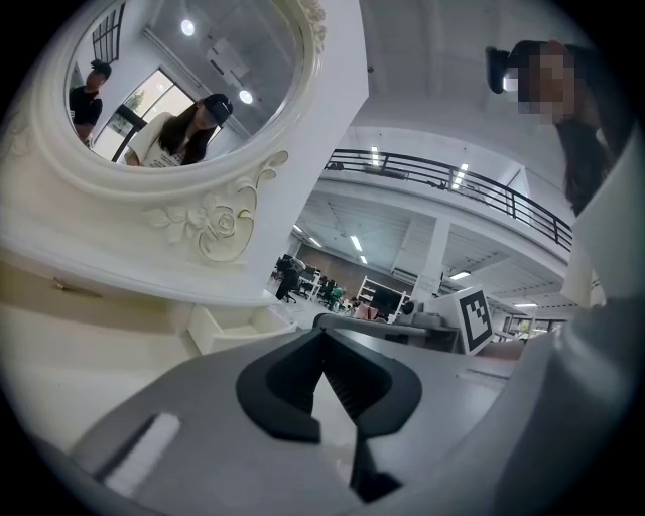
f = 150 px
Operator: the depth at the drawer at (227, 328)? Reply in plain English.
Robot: It's 0.22 m away.
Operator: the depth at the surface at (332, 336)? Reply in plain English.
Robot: It's 0.09 m away.
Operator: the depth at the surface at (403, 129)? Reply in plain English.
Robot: It's 3.16 m away.
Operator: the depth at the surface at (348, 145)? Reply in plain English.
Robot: It's 4.28 m away.
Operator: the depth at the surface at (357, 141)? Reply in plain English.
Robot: It's 4.08 m away.
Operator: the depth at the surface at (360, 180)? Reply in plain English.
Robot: It's 2.54 m away.
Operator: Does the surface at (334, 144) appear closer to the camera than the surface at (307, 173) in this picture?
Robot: no
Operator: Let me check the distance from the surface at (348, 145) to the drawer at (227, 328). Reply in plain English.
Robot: I get 5.61 m.
